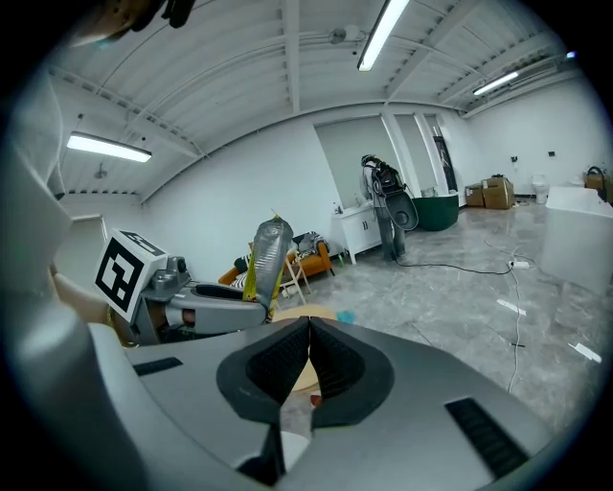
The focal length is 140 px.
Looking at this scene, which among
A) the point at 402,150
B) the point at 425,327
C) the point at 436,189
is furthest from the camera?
the point at 436,189

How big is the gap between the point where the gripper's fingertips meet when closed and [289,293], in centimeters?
192.0

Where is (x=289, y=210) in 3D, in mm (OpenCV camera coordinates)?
(-344, -640, 2453)

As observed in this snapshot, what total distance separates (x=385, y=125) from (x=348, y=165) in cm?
143.0

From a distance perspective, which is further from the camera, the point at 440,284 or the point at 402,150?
the point at 402,150

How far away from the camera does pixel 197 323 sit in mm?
108

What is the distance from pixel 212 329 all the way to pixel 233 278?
8.174ft

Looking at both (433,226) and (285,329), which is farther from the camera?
(433,226)

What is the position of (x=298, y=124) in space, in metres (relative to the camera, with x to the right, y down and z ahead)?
(-0.203, -2.241, 2.155)

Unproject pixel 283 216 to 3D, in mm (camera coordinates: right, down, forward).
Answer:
(-446, -542, 2466)

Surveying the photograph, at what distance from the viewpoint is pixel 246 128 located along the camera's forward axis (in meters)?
1.982

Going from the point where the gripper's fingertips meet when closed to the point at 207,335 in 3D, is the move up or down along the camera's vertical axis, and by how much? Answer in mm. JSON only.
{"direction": "down", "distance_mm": 34}

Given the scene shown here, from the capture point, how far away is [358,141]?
2.351 meters

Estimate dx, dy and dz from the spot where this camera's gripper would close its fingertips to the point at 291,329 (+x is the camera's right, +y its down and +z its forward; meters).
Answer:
(-0.004, -0.001, -0.023)

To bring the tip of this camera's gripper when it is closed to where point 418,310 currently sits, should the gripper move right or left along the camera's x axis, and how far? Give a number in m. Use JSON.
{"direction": "right", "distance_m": 0.876}

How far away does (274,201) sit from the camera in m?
2.408

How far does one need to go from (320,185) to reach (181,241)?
296.5 centimetres

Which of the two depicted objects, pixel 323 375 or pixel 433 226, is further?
pixel 433 226

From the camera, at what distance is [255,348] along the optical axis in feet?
0.204

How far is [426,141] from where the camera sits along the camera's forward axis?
2.369 m

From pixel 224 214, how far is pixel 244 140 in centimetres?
141.7

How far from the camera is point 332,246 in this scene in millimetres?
2619

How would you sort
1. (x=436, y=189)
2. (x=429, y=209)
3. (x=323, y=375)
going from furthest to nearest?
(x=436, y=189) > (x=429, y=209) > (x=323, y=375)

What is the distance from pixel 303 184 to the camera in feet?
7.811

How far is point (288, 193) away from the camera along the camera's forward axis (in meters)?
2.396

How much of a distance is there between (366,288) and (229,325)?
160.5 centimetres

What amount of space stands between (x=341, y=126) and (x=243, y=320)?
10.845 feet
